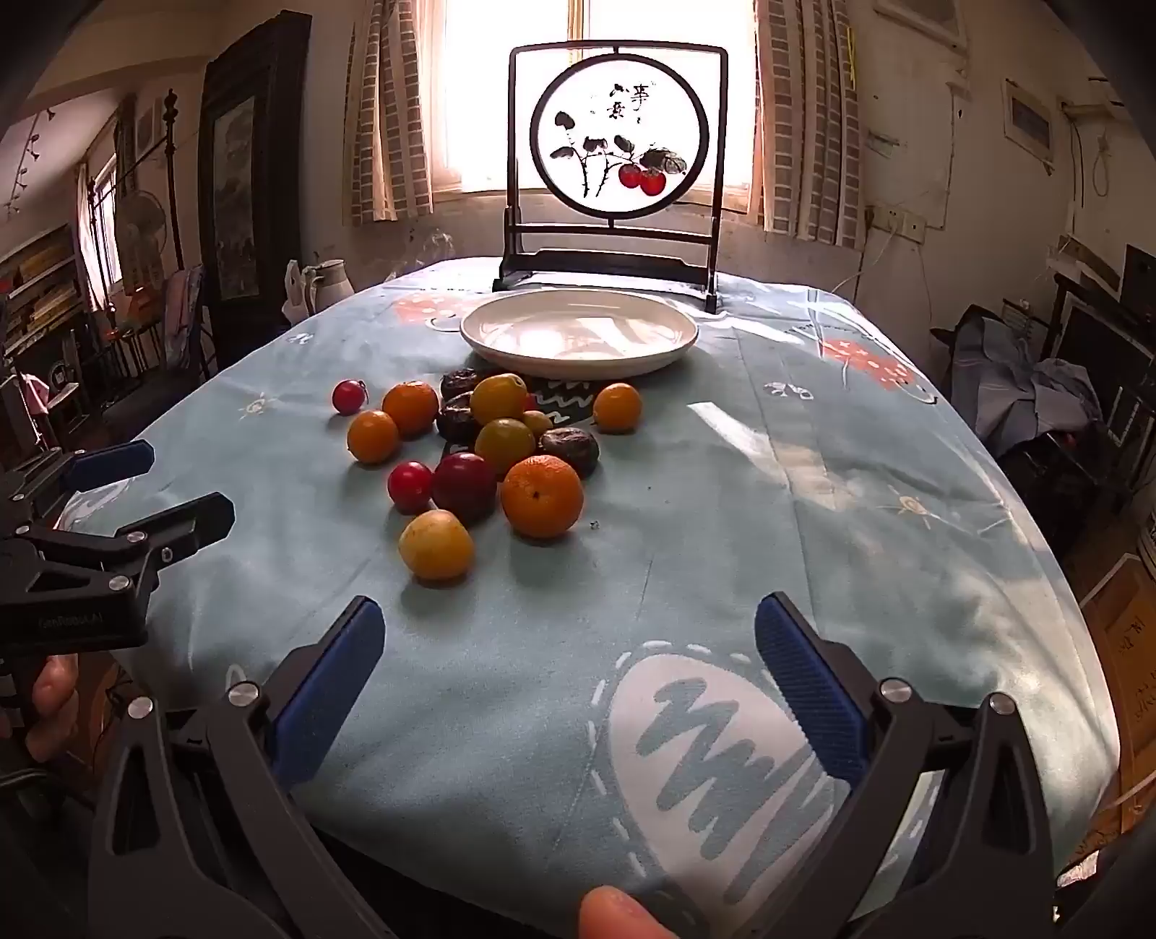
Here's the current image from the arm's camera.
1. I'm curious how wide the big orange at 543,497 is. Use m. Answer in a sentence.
A gripper closing on the big orange at 543,497 needs an opening of about 0.044 metres.
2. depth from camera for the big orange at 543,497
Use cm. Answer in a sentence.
Measured from the camera, the big orange at 543,497 is 22.9 centimetres away.
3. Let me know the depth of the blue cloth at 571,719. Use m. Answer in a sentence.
In camera coordinates, the blue cloth at 571,719 has a depth of 0.150 metres.
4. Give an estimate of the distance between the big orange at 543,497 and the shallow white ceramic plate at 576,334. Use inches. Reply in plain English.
Straight-line distance, the big orange at 543,497 to the shallow white ceramic plate at 576,334: 12.5 inches.
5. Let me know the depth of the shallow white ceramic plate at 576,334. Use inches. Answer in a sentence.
From the lens, the shallow white ceramic plate at 576,334 is about 19.5 inches away.
